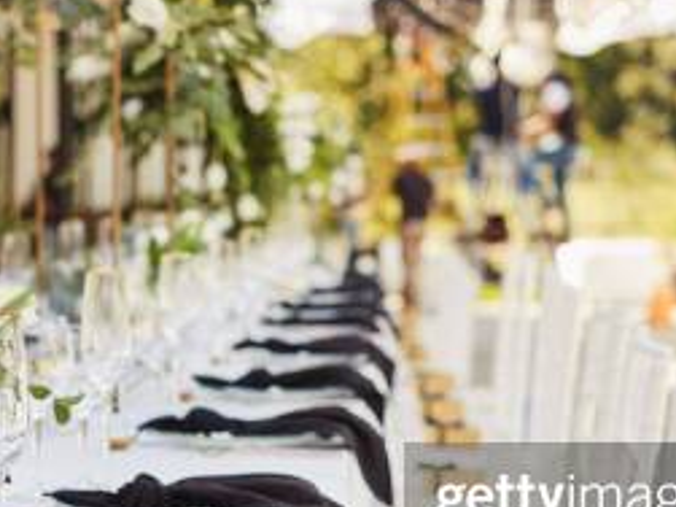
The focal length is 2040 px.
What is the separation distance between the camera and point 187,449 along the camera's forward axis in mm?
3171

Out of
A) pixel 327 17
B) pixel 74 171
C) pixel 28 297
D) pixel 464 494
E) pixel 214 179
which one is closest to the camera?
pixel 28 297

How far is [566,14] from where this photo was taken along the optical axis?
12.6m

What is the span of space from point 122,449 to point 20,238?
1.67m

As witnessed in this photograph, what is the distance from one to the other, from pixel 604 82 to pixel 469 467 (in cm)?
2655

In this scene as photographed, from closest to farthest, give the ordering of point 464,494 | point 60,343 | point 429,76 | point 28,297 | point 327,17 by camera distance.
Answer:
point 60,343 → point 28,297 → point 464,494 → point 327,17 → point 429,76

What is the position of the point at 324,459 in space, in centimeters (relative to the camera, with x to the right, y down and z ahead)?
(-2, 31, 309)

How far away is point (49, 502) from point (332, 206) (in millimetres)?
7855

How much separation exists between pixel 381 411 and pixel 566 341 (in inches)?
33.9

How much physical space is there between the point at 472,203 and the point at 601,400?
1898 centimetres

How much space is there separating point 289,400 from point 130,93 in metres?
1.96

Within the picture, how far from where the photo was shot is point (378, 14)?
83.2 ft

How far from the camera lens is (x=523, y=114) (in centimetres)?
2395

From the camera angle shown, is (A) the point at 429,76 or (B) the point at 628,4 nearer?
(B) the point at 628,4

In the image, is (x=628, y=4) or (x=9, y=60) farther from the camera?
(x=628, y=4)

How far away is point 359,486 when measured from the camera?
10.7 feet

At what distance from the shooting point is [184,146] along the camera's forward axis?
6.91m

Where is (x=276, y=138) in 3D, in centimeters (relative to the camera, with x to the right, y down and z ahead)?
(-22, -40, 723)

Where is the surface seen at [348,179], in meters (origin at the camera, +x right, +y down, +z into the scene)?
(0.06, -0.41, 11.44)

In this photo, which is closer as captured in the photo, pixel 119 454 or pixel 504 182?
pixel 119 454

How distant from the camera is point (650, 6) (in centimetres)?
1433

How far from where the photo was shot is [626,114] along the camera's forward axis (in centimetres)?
3113

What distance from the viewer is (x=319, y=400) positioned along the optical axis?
375cm
